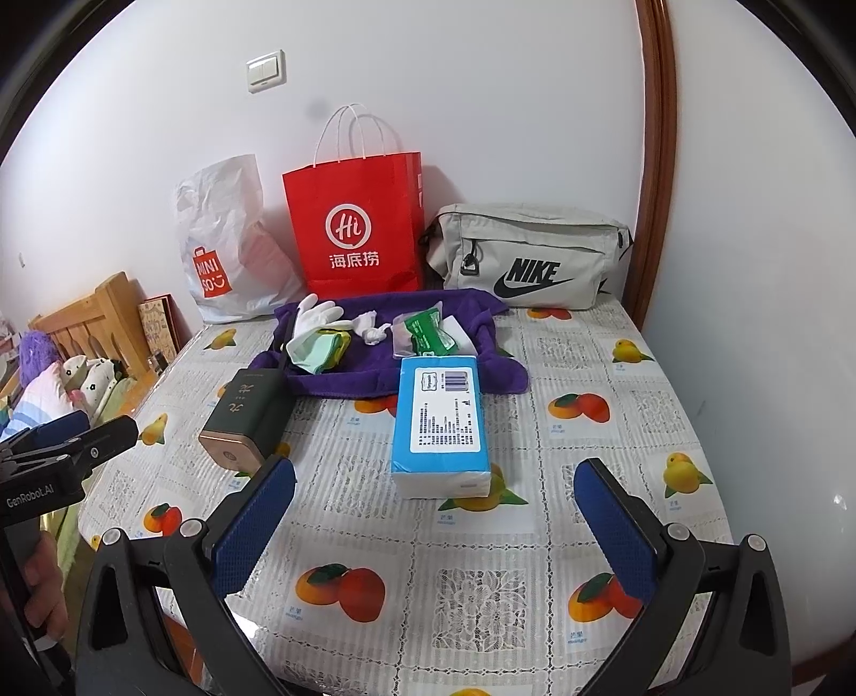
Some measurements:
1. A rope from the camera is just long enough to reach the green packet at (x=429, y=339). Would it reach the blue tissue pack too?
Yes.
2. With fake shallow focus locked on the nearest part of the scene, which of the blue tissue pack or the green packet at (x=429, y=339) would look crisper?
The blue tissue pack.
